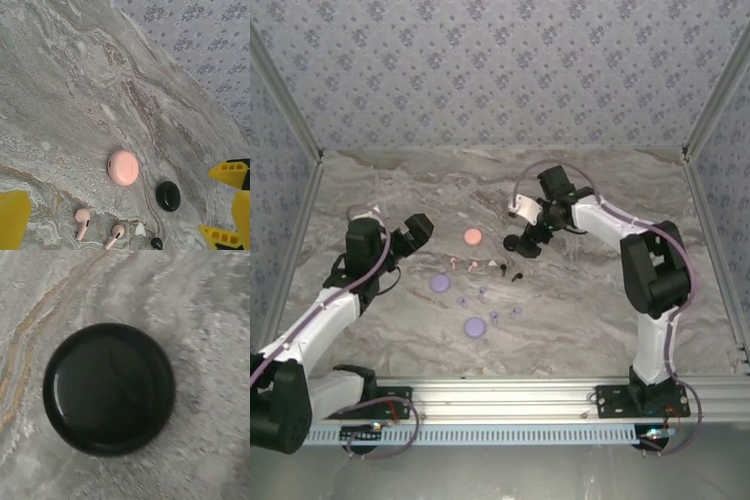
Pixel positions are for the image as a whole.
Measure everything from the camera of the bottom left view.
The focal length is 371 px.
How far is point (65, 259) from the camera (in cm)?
15.4
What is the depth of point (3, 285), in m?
0.151
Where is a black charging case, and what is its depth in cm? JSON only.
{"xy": [110, 388], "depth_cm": 13.2}
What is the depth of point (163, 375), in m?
0.134
